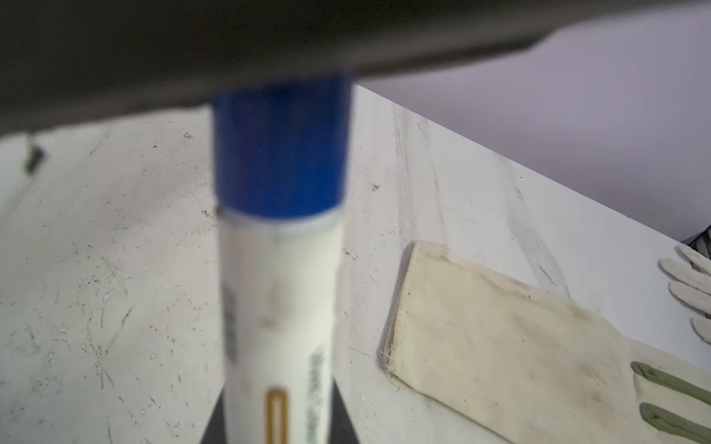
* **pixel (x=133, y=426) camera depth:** 21 cm
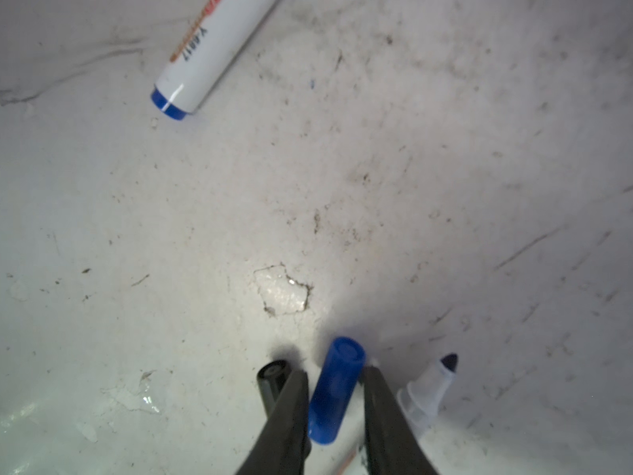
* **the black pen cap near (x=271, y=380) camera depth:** 10 cm
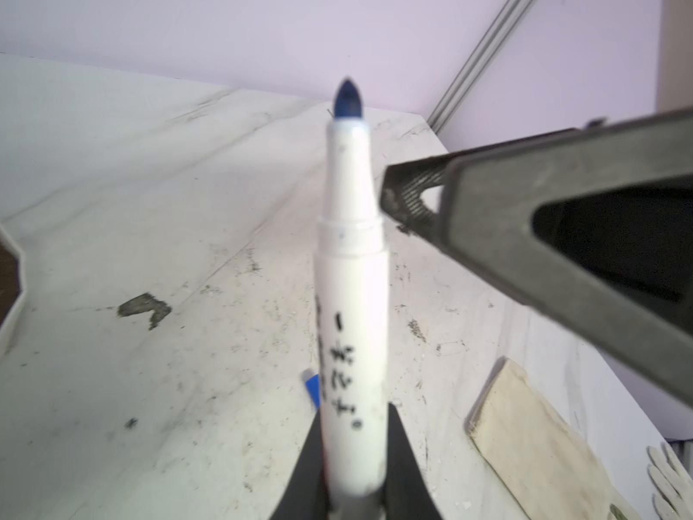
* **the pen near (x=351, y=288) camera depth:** 5 cm
